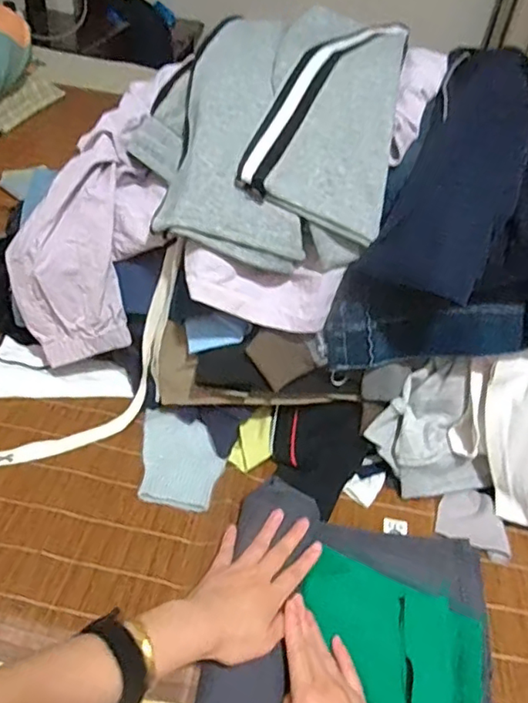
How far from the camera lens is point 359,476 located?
0.700m

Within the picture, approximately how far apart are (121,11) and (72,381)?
2362 millimetres

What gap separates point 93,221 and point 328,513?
433 millimetres

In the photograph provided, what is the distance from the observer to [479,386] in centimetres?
64.2

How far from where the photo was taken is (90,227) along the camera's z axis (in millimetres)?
653

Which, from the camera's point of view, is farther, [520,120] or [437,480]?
[437,480]

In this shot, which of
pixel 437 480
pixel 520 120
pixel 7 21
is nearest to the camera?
pixel 520 120

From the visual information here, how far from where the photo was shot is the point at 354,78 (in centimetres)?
56.9

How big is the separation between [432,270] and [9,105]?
4.159ft

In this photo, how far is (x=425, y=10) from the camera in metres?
2.475

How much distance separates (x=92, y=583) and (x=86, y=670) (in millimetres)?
188

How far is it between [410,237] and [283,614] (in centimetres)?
37.5

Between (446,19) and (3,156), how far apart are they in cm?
207.6

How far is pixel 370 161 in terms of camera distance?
21.42 inches

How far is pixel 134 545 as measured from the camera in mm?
603

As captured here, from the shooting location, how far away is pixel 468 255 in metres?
0.550

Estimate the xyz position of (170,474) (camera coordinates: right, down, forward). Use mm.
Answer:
(-109, 144, 668)

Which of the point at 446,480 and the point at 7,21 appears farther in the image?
the point at 7,21

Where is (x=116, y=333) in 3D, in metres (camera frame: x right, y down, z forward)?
(-0.184, -0.022, 0.707)

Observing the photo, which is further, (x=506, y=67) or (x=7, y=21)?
(x=7, y=21)

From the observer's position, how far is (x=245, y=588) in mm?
517

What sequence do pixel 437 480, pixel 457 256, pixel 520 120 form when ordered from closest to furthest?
pixel 457 256 < pixel 520 120 < pixel 437 480

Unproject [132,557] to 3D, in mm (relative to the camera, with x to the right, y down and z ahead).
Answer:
(-136, 214, 592)
